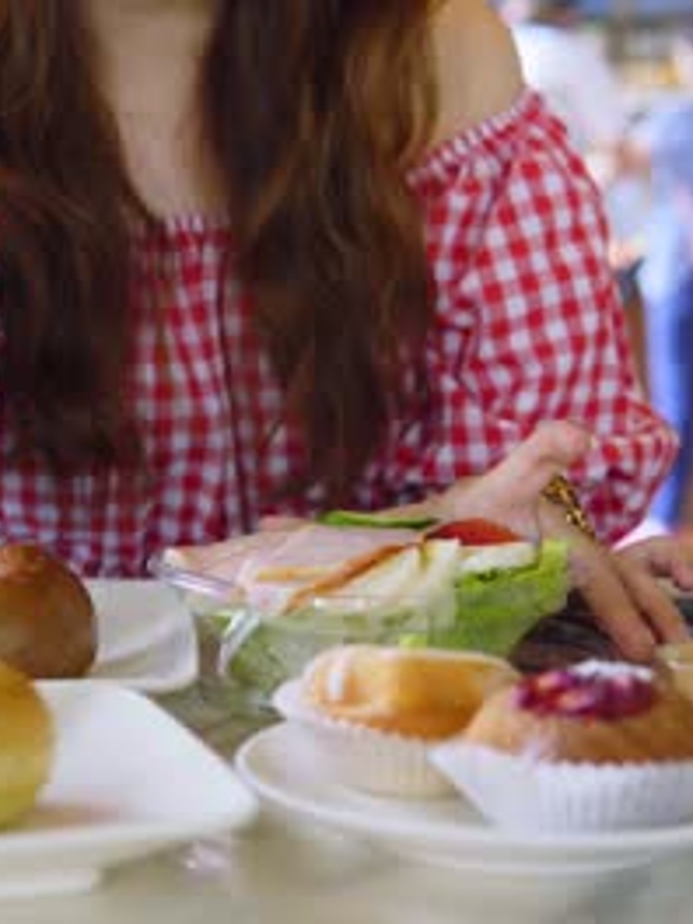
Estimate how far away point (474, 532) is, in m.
1.156
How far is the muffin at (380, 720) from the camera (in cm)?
87.3
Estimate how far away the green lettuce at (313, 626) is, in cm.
107.6
